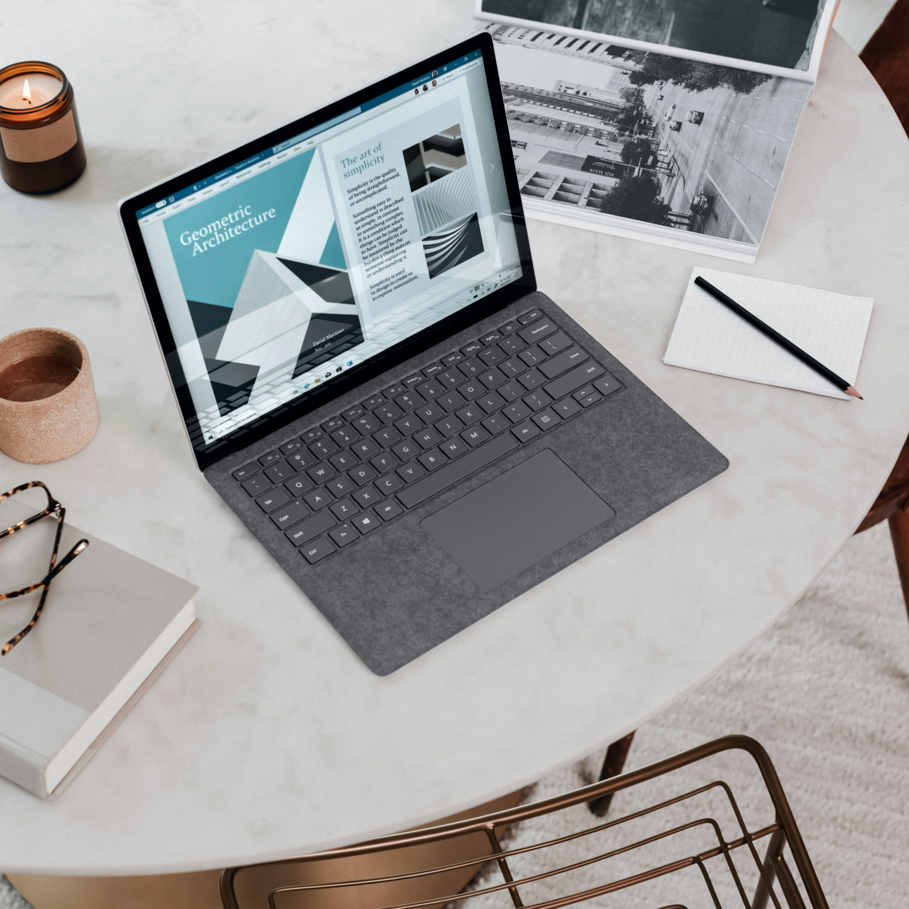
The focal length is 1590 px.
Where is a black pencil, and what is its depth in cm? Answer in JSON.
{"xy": [778, 338], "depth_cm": 128.9}
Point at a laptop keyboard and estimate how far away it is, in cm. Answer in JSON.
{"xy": [424, 434], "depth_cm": 121.6}
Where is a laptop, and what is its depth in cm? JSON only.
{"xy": [397, 361], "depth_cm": 125.5}
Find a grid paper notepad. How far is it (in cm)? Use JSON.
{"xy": [779, 312], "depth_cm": 131.7}
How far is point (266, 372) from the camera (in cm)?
119.0
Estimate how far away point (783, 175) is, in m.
1.427
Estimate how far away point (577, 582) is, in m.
1.156
